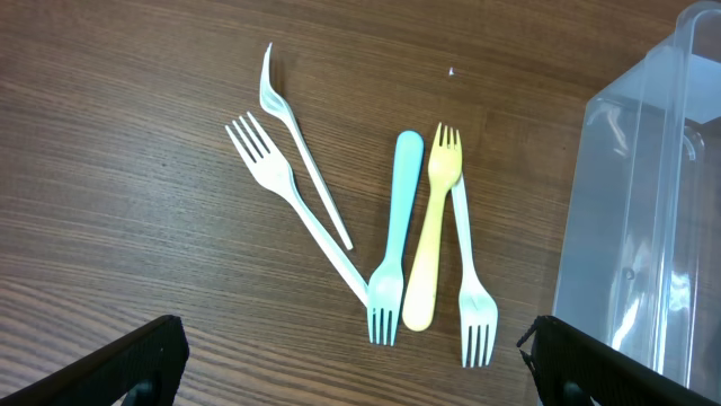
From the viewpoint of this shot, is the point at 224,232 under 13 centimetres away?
No
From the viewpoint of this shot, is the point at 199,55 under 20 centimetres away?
No
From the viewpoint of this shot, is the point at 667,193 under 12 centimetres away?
No
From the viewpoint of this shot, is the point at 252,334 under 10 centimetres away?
No
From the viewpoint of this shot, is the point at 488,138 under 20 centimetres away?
No
